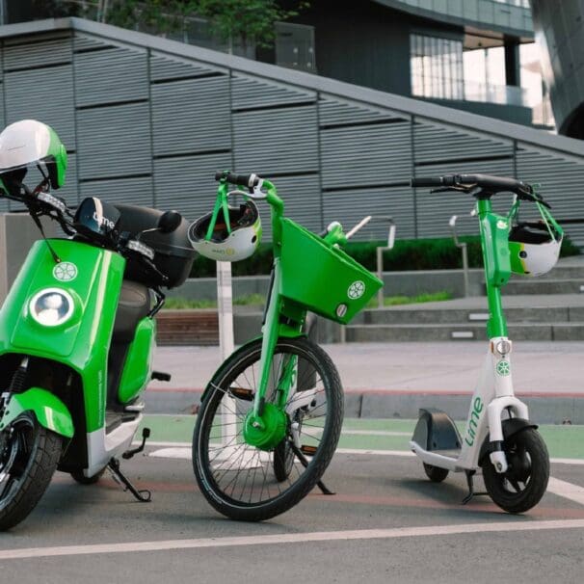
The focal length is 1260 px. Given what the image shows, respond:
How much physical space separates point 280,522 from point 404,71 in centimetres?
3703

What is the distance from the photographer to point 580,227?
2125cm

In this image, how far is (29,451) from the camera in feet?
15.9

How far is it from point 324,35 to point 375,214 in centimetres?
1665

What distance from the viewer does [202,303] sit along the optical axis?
18172mm

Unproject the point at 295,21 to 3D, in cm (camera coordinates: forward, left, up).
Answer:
(3838, -10, 825)

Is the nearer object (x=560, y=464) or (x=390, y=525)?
(x=390, y=525)

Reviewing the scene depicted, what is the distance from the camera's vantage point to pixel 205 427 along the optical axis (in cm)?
531

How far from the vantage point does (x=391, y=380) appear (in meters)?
10.2

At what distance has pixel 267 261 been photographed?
20.4 metres

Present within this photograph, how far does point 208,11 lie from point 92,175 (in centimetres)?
422

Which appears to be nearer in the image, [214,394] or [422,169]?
[214,394]

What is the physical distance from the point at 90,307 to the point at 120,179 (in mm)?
21118

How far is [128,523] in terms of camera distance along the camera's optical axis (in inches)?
203

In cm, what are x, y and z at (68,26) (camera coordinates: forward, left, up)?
(2597, 461, 548)

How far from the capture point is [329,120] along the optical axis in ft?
77.0

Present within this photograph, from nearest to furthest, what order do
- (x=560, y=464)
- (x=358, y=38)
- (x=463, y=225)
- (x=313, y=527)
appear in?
(x=313, y=527), (x=560, y=464), (x=463, y=225), (x=358, y=38)

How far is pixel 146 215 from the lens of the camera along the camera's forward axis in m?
5.77

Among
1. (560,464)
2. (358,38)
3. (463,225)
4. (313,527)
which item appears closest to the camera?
(313,527)

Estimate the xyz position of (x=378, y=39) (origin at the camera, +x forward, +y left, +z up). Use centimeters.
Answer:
(3997, -274, 804)

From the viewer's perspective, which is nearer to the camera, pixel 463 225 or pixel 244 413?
pixel 244 413

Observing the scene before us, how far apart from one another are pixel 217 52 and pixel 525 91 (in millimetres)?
23762

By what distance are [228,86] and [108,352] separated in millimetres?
19712
